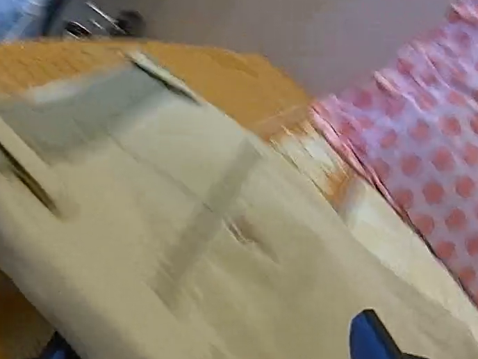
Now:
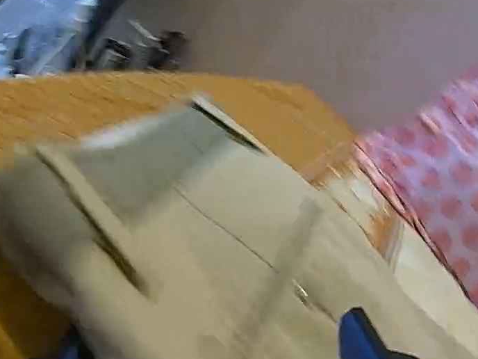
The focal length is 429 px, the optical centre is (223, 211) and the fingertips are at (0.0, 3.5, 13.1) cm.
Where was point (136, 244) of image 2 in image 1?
[53, 176]
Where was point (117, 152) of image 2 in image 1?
[51, 104]
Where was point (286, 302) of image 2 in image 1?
[219, 238]
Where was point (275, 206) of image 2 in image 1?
[210, 150]
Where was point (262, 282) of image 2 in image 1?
[192, 216]
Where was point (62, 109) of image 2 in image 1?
[5, 71]
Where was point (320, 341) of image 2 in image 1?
[258, 277]
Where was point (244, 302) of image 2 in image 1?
[172, 235]
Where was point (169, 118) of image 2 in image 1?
[107, 75]
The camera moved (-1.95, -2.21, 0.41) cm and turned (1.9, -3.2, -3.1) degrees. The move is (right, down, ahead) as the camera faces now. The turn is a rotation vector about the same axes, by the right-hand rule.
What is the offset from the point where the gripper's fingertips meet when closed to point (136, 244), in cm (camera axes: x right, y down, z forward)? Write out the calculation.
Same point in image 1: (53, 176)
Lens distortion: large, but it has little effect on this depth
Corrected for the turn = (53, 176) rotated by (-1.9, 3.2, 3.1) degrees = (82, 183)
Disparity in y = 183 - 244 = -61 px
Pixels from centre = 183 - 211 = -28 px
Depth = (focal length * move down - pixels from centre * move ahead) / disparity = (429 * (-2.21) - (-28) * 0.41) / (-61) = (-948.09 - (-11.48)) / (-61) = -936.61 / (-61) = 15.4 cm
Right of the camera = (x - centre x) * depth / focal length = (136 - 223) * 15.4 / 429 = -3.1 cm
Down from the camera = (y - centre y) * depth / focal length = (244 - 211) * 15.4 / 429 = 1.2 cm
From the fingertips = (right, down, depth) - fingertips = (-3.1, 1.2, 15.4) - (0.0, 3.5, 13.1) = (-3.1, -2.3, 2.3) cm
Between the fingers? no
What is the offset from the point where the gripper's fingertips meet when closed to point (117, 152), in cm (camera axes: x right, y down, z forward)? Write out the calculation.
Same point in image 1: (51, 104)
Lens distortion: too large to triangulate
Estimated depth ~ 18.5 cm
Right of the camera = (x - centre x) * depth / focal length = (117 - 223) * 18.5 / 429 = -4.6 cm
Down from the camera = (y - centre y) * depth / focal length = (152 - 211) * 18.5 / 429 = -2.5 cm
From the fingertips = (right, down, depth) - fingertips = (-4.6, -2.5, 18.5) - (0.0, 3.5, 13.1) = (-4.6, -6.0, 5.4) cm
Between the fingers? no
